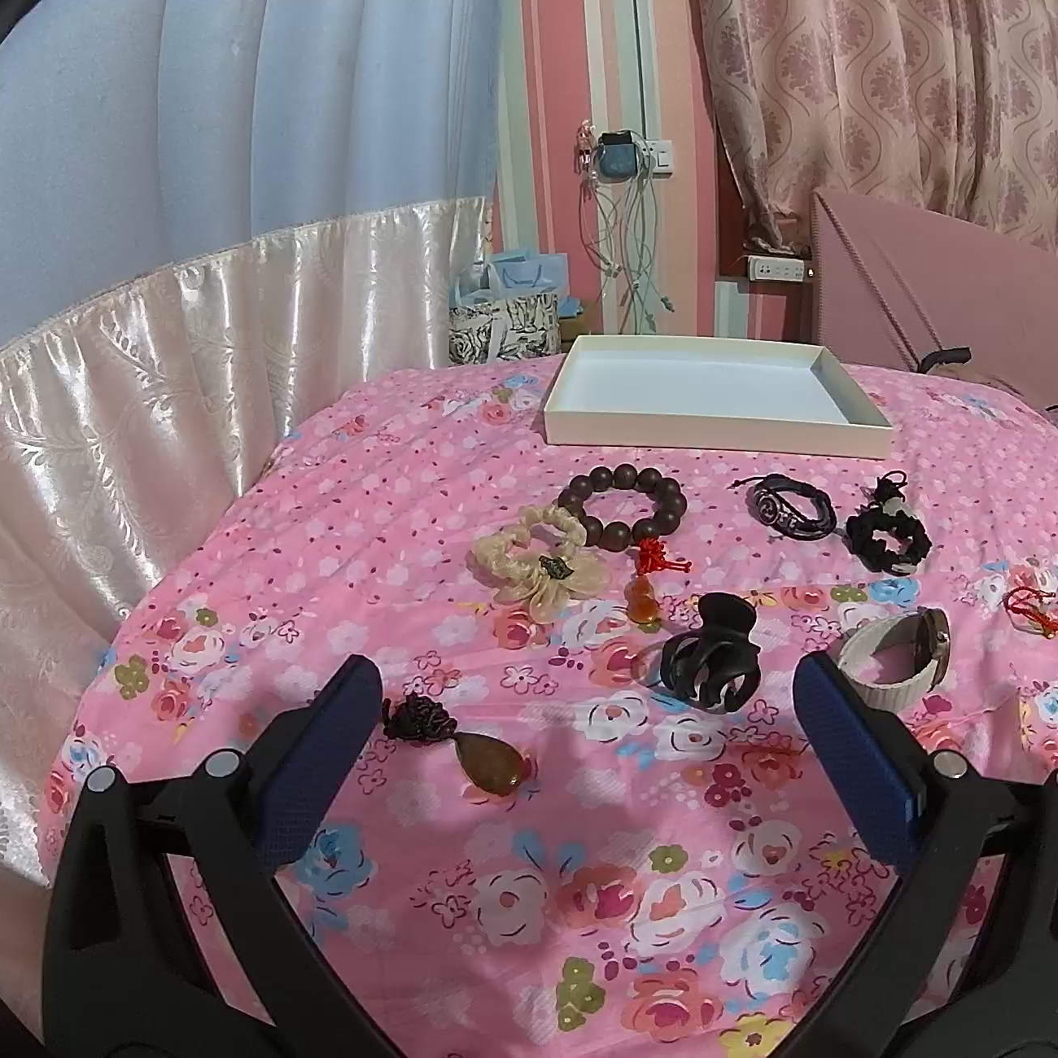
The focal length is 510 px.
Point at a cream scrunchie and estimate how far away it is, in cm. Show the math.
Location: (564, 574)
Edge pixels: (507, 581), (585, 537)
Apparent size = sqrt((585 - 507)^2 + (581 - 537)^2) = 90 px
Real size: about 5.5 cm
Depth = focal length * real size / apparent size = 510 * 5.5 / 90 = 31.2 cm
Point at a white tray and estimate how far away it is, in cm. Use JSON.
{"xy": [631, 391], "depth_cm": 55.5}
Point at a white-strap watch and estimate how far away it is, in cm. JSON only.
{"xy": [925, 630], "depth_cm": 22.4}
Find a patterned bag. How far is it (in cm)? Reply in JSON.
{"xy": [518, 328], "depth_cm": 85.1}
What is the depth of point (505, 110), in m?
0.912
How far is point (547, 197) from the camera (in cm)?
105.4
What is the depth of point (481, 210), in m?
1.062
